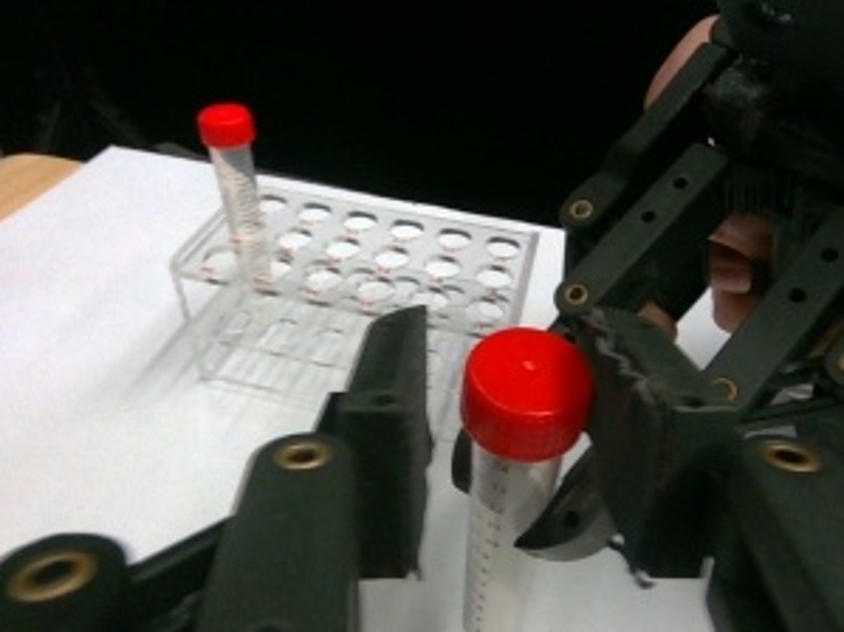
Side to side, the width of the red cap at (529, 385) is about 0.8 inches.
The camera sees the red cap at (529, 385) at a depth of 3.8 inches.
